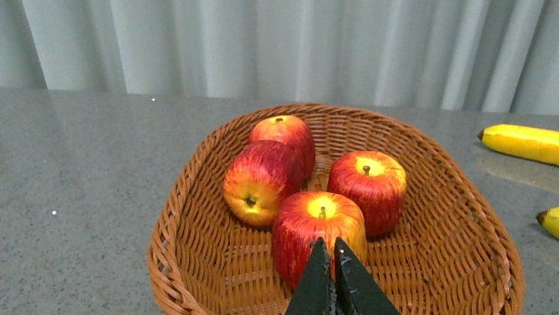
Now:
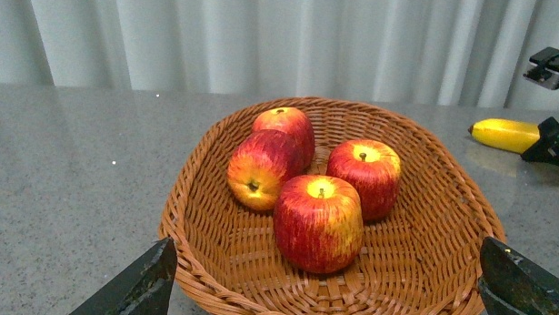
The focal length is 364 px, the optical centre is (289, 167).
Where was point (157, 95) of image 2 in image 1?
[153, 99]
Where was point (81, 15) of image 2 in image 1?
[74, 17]
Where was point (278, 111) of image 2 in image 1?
[277, 120]
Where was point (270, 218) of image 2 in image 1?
[268, 234]
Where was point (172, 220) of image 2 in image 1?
[162, 243]
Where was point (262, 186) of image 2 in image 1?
[259, 201]
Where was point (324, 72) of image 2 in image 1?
[325, 75]
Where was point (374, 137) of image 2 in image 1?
[377, 145]
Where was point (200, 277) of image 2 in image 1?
[191, 311]
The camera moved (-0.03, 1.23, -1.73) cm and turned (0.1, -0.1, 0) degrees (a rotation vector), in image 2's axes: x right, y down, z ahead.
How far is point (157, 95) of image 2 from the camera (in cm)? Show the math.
Same point in image 1: (153, 99)
Lens distortion: small
With the camera's turn undone = (153, 99) rotated by (-0.1, 0.1, 0) degrees = (154, 100)
Disparity in y = 100 - 95 = 5 px, too small to triangulate
Depth by eye: about 65.5 cm
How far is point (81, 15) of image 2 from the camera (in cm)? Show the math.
Same point in image 1: (74, 17)
Lens distortion: small
With the camera's turn undone = (74, 17) rotated by (-0.1, 0.1, 0) degrees = (75, 18)
Disparity in x = 75 - 81 = -6 px, too small to triangulate
Depth by eye: about 64.1 cm
